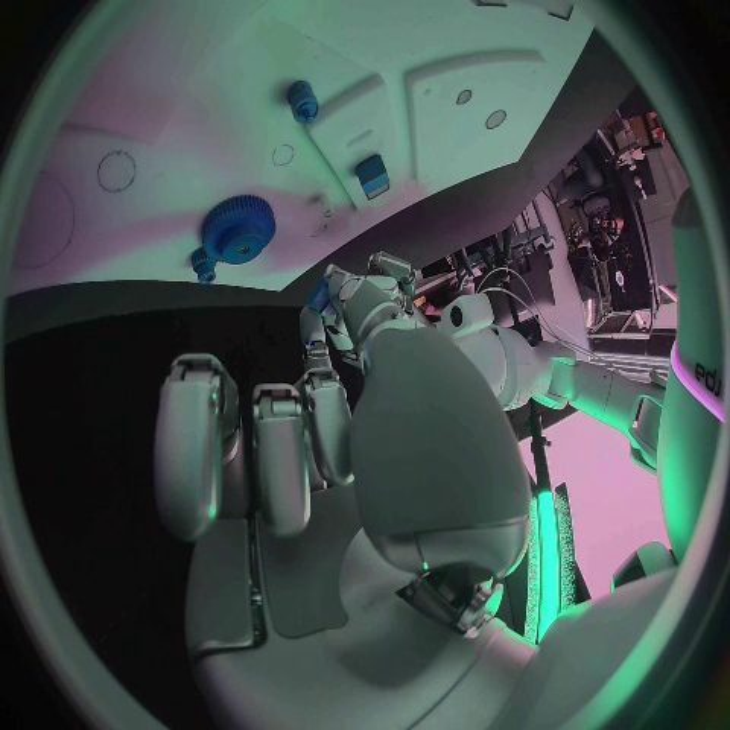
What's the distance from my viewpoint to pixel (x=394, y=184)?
17.0 centimetres

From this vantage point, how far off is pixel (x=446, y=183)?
19.5 centimetres

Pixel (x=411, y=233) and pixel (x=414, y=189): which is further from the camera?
pixel (x=411, y=233)

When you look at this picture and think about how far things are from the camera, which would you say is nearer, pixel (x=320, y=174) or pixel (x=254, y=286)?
pixel (x=320, y=174)

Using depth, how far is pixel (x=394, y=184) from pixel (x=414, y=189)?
3.9 centimetres

